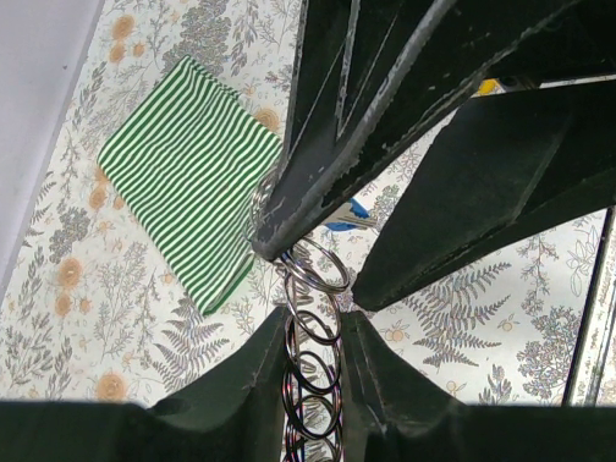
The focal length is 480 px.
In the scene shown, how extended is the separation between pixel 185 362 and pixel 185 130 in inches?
10.98

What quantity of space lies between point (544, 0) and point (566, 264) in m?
0.39

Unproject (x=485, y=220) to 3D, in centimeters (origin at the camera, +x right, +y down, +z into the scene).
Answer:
(4.5, -0.3, 11.9)

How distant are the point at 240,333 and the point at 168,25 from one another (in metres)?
0.44

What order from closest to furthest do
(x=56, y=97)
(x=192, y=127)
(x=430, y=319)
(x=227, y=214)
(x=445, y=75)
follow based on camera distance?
1. (x=445, y=75)
2. (x=430, y=319)
3. (x=227, y=214)
4. (x=192, y=127)
5. (x=56, y=97)

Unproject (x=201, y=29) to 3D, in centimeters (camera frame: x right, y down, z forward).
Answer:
(-14.0, -26.3, 64.1)

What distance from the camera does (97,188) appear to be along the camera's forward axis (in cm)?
64.8

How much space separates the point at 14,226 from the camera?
2.287 feet

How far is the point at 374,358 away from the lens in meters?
0.10

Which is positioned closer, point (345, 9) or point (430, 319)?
point (345, 9)

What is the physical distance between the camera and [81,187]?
2.171ft

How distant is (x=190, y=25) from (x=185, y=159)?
199mm

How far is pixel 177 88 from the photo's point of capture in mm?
607

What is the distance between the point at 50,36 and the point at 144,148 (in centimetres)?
25.8

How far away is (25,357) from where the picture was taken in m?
0.63

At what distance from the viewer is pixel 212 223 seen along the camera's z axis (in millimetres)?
548

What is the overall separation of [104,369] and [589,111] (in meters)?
0.59

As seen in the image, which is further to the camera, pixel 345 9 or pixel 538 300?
pixel 538 300

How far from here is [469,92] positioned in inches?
3.62

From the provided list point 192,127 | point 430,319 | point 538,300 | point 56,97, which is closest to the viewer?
point 538,300

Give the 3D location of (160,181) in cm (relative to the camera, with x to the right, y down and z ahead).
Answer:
(-18.0, -6.0, 59.3)

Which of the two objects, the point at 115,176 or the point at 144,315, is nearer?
the point at 144,315

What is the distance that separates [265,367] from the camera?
3.63 inches
